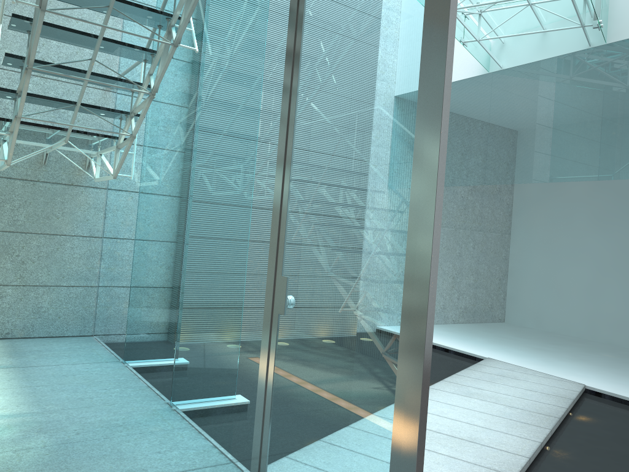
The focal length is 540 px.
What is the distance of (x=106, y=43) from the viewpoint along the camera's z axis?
9.89 ft

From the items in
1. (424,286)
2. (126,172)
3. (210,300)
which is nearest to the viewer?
(424,286)

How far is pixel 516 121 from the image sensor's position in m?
4.88

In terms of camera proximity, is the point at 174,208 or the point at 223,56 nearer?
the point at 223,56

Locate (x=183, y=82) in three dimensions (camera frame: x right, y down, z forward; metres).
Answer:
(-0.76, -0.79, 3.17)

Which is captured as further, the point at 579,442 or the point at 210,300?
the point at 579,442

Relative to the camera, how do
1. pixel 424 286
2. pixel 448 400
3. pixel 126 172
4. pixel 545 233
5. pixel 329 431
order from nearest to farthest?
pixel 424 286, pixel 329 431, pixel 448 400, pixel 126 172, pixel 545 233

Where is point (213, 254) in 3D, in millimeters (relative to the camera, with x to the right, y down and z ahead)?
(-484, 180, 2605)

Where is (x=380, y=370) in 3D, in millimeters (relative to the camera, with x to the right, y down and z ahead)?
(189, 440, 1560)

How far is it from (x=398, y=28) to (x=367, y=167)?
42 centimetres

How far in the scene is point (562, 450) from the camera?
289 centimetres

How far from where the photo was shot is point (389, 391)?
152 cm

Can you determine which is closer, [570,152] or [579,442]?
[579,442]

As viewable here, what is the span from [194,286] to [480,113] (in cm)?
357

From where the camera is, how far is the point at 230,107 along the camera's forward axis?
260 cm

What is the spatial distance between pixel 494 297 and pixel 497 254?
59cm

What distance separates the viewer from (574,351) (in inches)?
220

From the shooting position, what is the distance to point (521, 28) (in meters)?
4.84

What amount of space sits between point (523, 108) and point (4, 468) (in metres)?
4.54

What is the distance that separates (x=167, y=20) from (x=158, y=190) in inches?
39.5

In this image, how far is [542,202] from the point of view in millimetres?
7145

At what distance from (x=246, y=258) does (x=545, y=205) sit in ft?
19.1

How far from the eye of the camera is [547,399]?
366cm
